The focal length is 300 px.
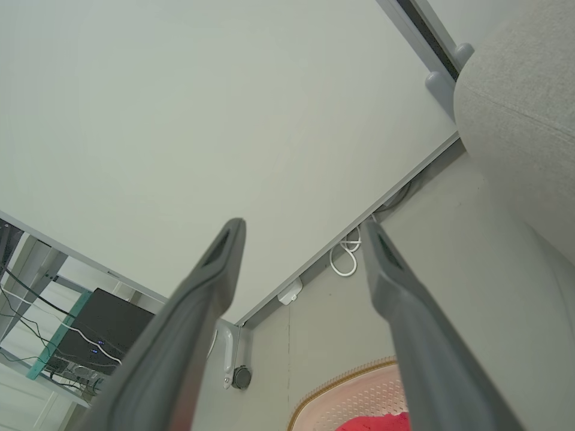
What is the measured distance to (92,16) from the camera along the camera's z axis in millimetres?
559

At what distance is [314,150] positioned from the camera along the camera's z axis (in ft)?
2.34

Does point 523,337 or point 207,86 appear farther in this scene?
point 207,86

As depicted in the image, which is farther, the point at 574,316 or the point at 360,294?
the point at 360,294

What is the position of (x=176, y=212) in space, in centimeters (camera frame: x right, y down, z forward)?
(-29.4, -0.7, 78.9)

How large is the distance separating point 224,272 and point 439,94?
738mm

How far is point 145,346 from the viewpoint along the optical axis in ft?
0.21

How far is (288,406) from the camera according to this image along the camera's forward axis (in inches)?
28.61

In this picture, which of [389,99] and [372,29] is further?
[389,99]

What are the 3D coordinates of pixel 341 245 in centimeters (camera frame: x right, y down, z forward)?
(17.2, 9.9, 94.1)

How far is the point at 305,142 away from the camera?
70.2 centimetres

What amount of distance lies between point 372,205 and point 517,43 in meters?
0.54

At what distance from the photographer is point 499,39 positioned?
318 millimetres

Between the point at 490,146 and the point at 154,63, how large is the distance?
626 millimetres

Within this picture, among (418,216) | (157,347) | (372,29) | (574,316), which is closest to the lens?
(157,347)

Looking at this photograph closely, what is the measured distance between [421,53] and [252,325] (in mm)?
996

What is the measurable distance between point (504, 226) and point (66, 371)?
212.1 centimetres

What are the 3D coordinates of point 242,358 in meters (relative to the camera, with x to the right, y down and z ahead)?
(-0.155, 0.494, 1.013)

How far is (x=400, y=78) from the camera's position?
632mm

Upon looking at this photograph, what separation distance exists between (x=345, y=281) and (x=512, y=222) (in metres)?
0.44

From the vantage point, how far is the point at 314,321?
840mm

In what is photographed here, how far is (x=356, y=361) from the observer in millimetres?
648

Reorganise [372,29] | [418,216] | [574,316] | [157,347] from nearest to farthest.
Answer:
1. [157,347]
2. [574,316]
3. [372,29]
4. [418,216]
